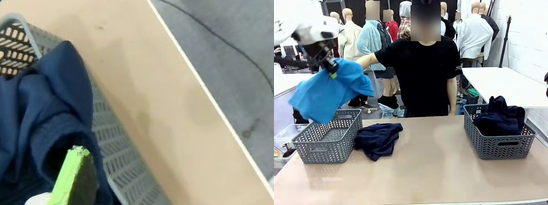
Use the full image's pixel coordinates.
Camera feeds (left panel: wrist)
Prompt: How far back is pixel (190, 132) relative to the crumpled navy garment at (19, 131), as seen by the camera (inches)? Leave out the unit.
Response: 4.8

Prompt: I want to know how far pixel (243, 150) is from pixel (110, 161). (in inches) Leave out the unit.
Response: 6.5

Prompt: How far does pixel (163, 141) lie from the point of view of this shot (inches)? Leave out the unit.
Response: 16.7

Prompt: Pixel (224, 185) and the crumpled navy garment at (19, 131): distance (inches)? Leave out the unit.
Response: 9.8

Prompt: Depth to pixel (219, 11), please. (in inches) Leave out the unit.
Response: 49.1

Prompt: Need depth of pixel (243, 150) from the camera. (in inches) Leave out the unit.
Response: 15.5

